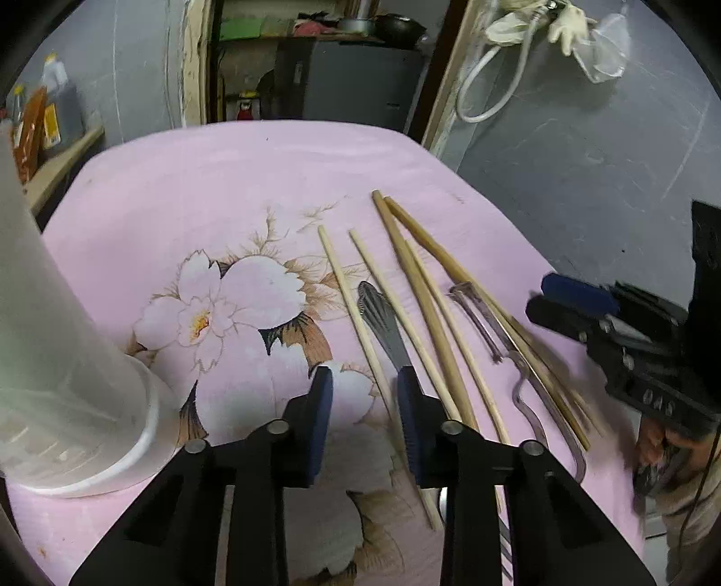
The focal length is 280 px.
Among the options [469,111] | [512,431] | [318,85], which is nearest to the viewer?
[512,431]

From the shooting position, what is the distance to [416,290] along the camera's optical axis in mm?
164

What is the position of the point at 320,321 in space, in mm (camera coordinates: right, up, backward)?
(-22, -9, -142)

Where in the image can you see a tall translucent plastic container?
(68, 360)

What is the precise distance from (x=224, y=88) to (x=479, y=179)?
1.442 meters

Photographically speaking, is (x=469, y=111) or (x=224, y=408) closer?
(x=224, y=408)

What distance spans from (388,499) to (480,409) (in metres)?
0.066

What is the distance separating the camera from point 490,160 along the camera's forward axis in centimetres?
72.4

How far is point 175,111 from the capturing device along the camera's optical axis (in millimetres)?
395

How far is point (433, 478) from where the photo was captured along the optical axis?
2.52 inches

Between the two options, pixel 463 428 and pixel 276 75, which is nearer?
pixel 463 428

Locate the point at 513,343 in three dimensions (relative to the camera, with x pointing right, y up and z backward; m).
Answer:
(0.093, -0.024, -0.150)

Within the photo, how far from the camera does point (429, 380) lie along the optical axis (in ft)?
0.444

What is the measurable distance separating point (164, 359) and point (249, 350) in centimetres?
4.7

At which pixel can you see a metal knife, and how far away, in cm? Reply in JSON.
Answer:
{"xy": [383, 327], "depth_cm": 14.9}

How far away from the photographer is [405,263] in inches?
6.90

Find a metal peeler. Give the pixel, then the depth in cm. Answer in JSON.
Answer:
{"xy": [491, 329], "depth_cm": 15.8}

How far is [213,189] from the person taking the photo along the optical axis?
0.183 m

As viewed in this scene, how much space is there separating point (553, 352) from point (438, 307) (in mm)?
90

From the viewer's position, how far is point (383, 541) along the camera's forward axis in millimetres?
83

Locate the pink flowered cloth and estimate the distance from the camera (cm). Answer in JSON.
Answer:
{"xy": [234, 180], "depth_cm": 19.4}
